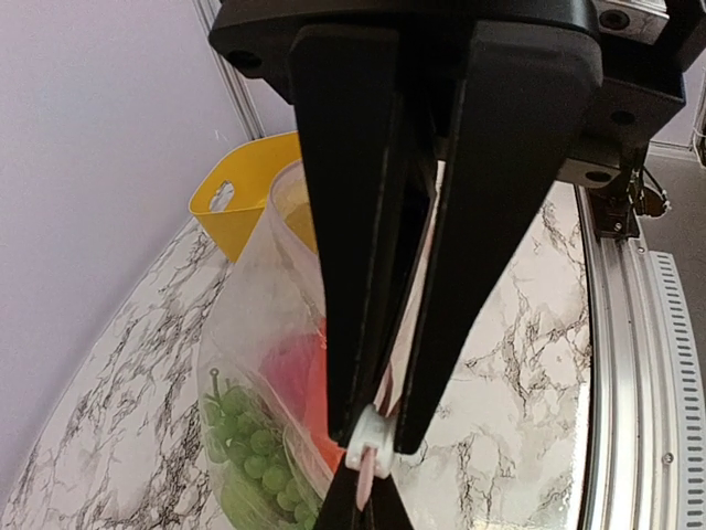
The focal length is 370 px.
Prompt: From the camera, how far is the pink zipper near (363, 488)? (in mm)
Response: 69 millimetres

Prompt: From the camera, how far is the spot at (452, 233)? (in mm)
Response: 54 millimetres

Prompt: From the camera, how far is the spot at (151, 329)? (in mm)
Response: 511 millimetres

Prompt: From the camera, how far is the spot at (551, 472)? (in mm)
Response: 270 millimetres

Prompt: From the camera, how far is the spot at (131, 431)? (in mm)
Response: 390 millimetres

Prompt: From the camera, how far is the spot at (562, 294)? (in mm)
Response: 395 millimetres

